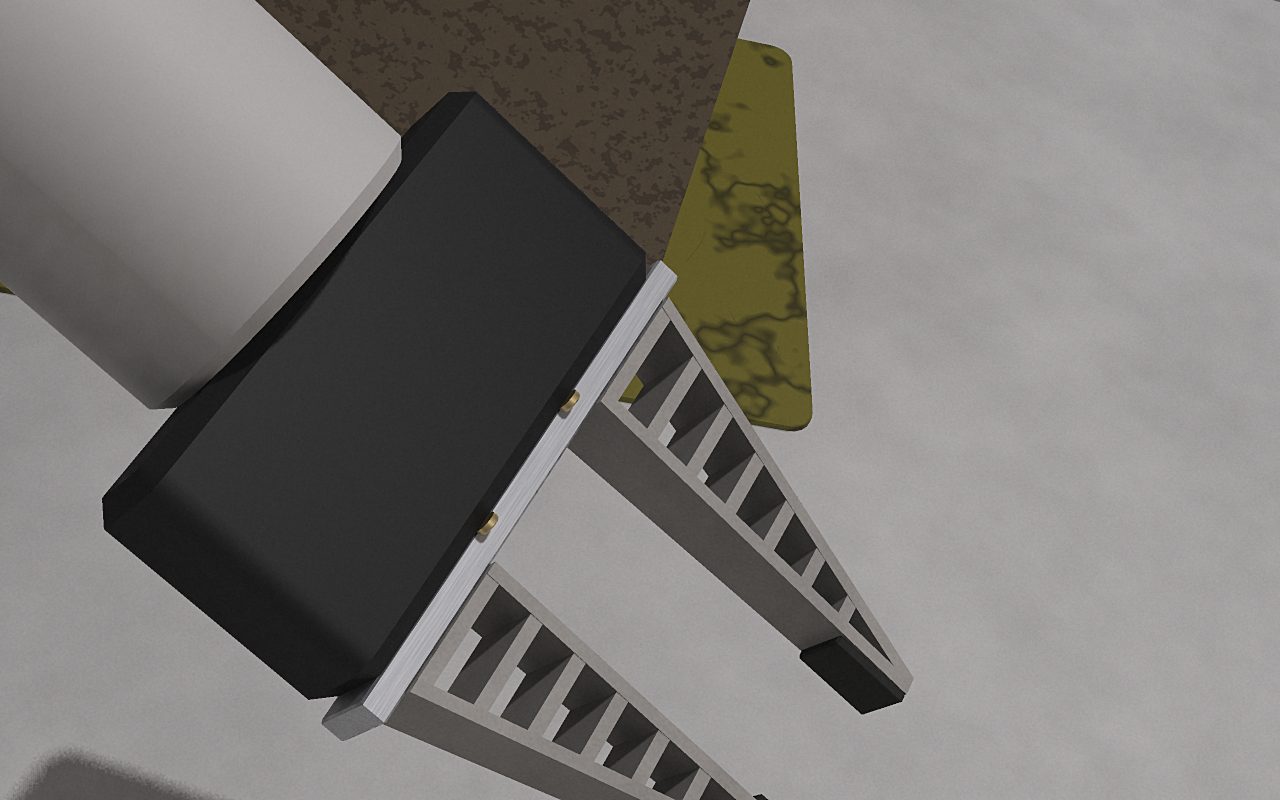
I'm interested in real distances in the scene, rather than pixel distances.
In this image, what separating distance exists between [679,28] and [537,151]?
16.9 cm

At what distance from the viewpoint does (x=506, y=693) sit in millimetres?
585

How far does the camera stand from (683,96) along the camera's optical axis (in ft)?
1.961

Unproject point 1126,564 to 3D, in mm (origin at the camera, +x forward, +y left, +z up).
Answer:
(678, -159, -54)

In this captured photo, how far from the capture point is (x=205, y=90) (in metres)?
0.358

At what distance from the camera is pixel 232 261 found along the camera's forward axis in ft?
1.175

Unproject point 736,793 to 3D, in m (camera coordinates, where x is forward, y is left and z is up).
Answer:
(0.405, -0.019, -0.077)

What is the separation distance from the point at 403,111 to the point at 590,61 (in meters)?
0.061

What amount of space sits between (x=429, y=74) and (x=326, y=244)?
249 millimetres

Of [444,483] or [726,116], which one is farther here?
[726,116]

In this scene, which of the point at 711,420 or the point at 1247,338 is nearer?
the point at 711,420

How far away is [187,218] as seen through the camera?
356mm

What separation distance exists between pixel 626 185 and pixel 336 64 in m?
0.093

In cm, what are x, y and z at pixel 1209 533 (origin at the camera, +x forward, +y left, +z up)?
(69.7, -19.1, -4.5)

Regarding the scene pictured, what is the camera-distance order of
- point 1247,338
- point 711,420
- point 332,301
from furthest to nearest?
1. point 1247,338
2. point 711,420
3. point 332,301

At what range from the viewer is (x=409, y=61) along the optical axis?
1.972 feet

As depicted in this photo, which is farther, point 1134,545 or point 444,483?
point 1134,545

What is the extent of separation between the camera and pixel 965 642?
63.8cm

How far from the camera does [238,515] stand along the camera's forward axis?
0.359m

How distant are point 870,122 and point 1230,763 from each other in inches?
11.65

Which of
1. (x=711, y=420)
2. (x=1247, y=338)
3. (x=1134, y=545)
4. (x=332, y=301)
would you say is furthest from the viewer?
(x=1247, y=338)

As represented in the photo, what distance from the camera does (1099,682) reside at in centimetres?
64.0

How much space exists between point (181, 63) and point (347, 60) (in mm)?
251
